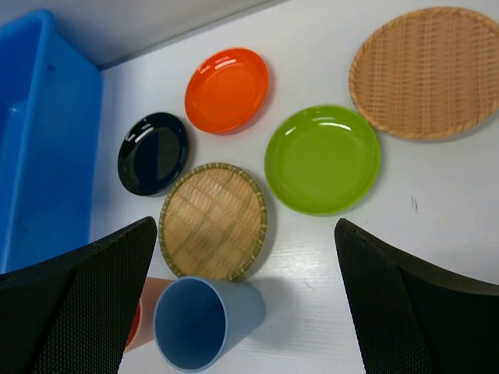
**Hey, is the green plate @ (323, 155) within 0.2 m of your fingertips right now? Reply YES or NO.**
NO

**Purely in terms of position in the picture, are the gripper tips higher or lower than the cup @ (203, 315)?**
The gripper tips are higher in the picture.

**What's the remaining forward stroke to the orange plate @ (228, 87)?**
Something like 0.361 m.

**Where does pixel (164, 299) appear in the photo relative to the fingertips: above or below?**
In the photo, pixel (164, 299) is below the fingertips.

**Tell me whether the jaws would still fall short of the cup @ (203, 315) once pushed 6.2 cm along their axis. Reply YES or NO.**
NO

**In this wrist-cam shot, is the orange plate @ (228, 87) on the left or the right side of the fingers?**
Easy: left.

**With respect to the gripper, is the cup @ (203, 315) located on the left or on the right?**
From what I can see, left.

